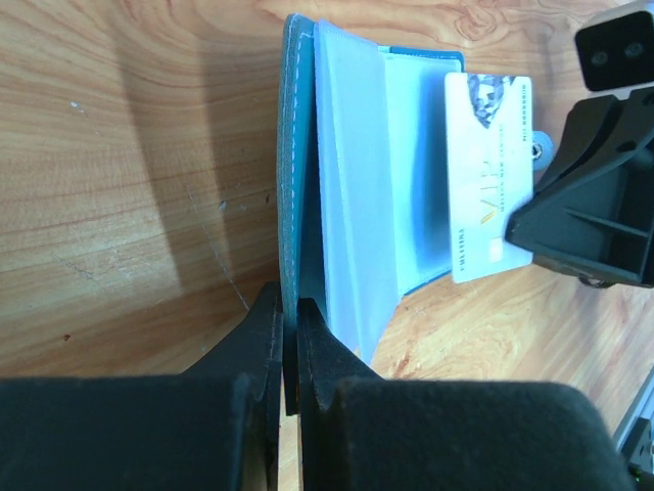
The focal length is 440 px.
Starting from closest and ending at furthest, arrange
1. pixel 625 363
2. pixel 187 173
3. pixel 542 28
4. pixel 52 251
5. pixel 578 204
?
1. pixel 52 251
2. pixel 187 173
3. pixel 578 204
4. pixel 542 28
5. pixel 625 363

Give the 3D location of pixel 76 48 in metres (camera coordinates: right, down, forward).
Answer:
(-0.061, -0.048, 0.102)

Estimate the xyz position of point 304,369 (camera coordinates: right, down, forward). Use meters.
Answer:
(-0.005, 0.024, 0.085)

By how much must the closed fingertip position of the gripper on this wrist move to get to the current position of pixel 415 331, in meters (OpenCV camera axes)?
(0.052, 0.020, 0.058)

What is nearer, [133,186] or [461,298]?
[133,186]

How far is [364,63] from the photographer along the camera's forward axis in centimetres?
12.3

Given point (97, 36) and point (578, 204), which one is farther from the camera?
point (578, 204)

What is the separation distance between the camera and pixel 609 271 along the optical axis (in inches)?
8.48

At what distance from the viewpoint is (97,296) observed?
0.11 metres

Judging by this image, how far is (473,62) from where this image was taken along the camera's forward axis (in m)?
0.23

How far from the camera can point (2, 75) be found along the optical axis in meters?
0.09

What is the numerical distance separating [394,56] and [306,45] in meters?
0.07

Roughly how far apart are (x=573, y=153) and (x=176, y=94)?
0.20m

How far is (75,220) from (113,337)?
0.03 m

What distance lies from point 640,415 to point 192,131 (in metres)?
0.58

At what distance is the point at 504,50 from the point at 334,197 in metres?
0.19

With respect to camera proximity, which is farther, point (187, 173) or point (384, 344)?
point (384, 344)

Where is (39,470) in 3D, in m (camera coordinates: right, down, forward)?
(-0.020, 0.016, 0.029)

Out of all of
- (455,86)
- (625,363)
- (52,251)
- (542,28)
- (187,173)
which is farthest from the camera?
(625,363)

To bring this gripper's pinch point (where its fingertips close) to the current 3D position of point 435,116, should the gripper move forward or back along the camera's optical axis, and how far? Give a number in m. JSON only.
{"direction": "forward", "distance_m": 0.029}

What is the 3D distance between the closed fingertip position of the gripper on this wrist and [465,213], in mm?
85

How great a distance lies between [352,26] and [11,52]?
11.6 centimetres

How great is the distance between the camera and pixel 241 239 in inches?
5.42

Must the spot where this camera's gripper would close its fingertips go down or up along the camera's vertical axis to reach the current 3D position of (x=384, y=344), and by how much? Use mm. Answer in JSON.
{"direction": "down", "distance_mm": 22}

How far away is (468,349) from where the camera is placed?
0.790 feet

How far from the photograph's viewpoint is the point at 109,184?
0.358ft

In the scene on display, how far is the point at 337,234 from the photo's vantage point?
0.11 metres
